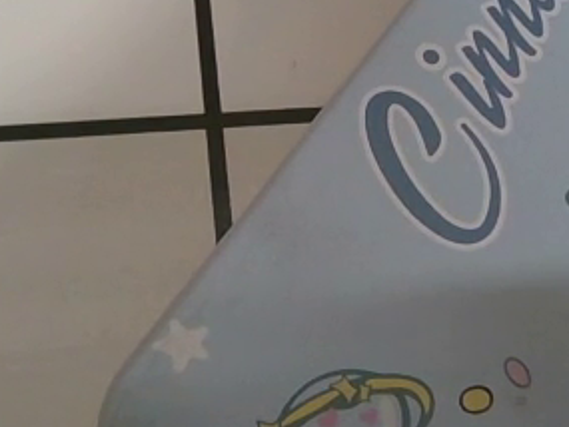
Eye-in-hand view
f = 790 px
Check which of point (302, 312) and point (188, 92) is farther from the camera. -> Point (188, 92) lies farther out.
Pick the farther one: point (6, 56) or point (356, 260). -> I think point (6, 56).
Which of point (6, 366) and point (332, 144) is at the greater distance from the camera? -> Point (6, 366), it's more distant.
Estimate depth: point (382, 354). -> 9 centimetres from the camera.
